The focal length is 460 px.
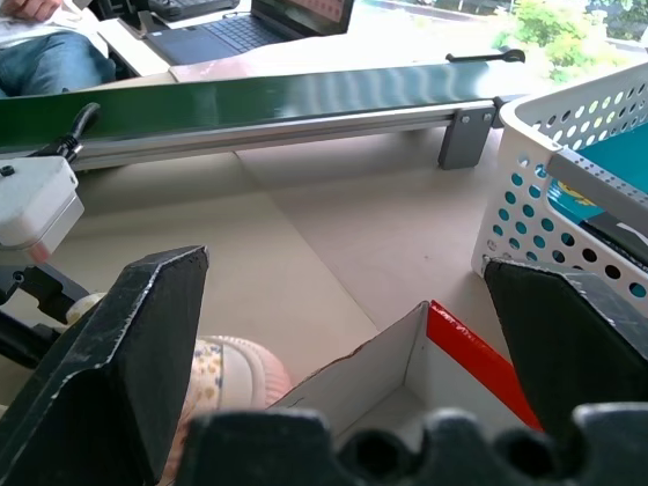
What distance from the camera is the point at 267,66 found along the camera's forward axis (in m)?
0.47

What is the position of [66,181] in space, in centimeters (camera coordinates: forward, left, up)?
(17.8, 10.2, 2.5)

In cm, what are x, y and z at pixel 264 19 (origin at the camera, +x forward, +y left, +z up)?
(86.7, 11.3, 42.8)

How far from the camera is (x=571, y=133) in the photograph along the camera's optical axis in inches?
13.12

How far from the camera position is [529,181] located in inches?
10.72

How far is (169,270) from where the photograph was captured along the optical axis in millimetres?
78

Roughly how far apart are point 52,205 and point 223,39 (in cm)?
71.9

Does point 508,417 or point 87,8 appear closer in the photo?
point 508,417

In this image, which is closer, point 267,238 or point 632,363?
point 632,363

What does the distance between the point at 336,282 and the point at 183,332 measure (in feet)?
0.88

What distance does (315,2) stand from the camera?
747 mm

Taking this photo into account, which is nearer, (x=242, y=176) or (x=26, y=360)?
(x=26, y=360)

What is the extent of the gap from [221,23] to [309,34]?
0.19 meters

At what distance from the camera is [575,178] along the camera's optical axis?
0.24 meters

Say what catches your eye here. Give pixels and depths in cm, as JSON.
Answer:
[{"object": "seated person", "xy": [20, 13], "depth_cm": 83.1}]

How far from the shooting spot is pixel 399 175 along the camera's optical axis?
0.46 metres

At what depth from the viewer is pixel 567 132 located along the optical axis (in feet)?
1.09

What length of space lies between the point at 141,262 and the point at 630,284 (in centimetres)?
25.4
